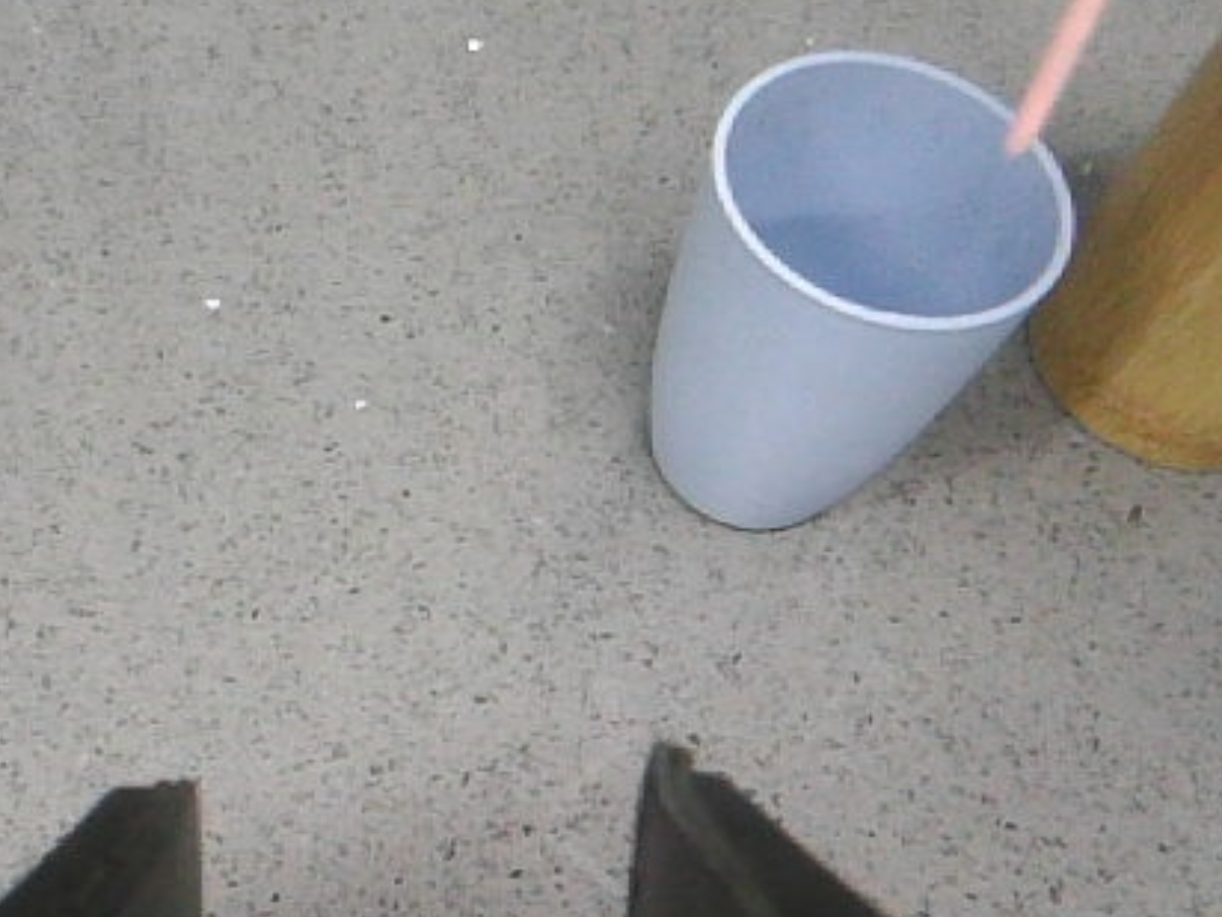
Query: What's the minimum gripper opening that fits around the cup at pixel (870,244)?
Result: 72 mm
Query: How long is the cup at pixel (870,244) from one end to the other?
Result: 113 mm
Query: The cup at pixel (870,244) — depth?
Result: 367 mm
